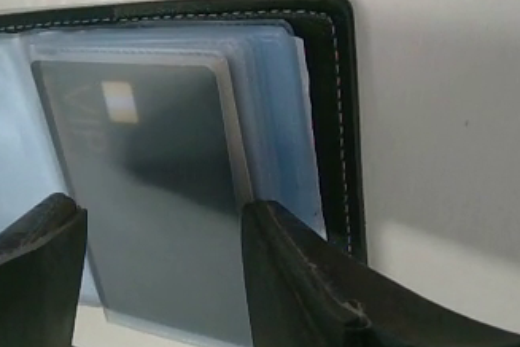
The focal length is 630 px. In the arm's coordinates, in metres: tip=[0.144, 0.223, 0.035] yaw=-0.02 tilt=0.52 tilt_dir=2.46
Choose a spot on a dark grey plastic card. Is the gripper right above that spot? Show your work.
Dark grey plastic card: pixel (142, 123)
Where the gripper would land: (182, 180)
Offset right in the picture ≈ -0.011 m
Offset up in the picture ≈ 0.015 m
Picture right, in the arm's axes = (cos(yaw), sin(yaw)) = (cos(-0.02), sin(-0.02)) = (1.000, -0.020)
Picture up, in the arm's axes = (-sin(yaw), cos(yaw)) = (0.020, 1.000)
Move = offset right × picture right + offset up × picture up = -0.011 × (1.000, -0.020) + 0.015 × (0.020, 1.000) = (-0.011, 0.015) m
New position = tip + move = (0.144, 0.223) + (-0.011, 0.015) = (0.133, 0.238) m
Length of the move = √((-0.011)² + 0.015²) = 0.019 m
Lined up (within 0.02 m)? 0.019 < 0.02, so yes
